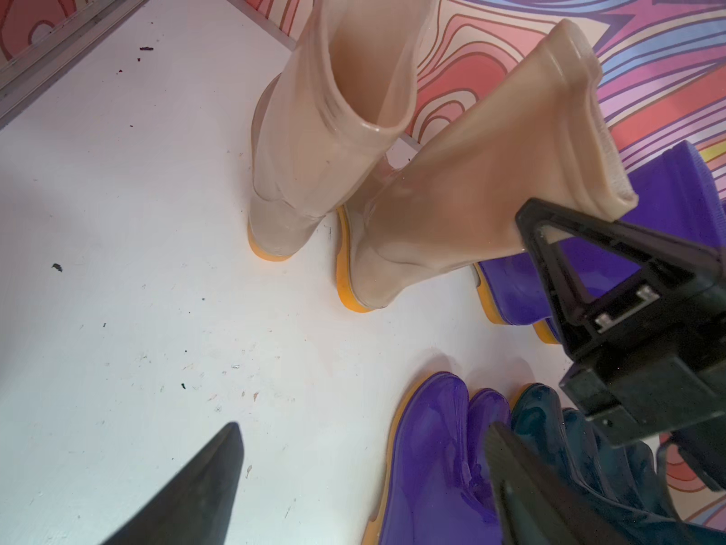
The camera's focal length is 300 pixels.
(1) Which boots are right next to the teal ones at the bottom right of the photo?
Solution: A purple pair of boots is right next to the teal ones.
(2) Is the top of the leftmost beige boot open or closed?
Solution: Open
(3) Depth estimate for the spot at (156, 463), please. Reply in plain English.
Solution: Maybe 0.270 metres.
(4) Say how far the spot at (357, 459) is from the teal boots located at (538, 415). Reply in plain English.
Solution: About 0.271 metres.
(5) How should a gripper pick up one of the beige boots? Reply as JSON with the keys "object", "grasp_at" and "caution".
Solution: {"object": "beige boot", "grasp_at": "the rim at the top of the shaft", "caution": "grip gently so the soft shaft is not crushed, and avoid knocking over the boot beside it"}
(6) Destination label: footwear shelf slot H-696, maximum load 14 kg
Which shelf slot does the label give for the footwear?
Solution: The label gives shelf slot H-696.
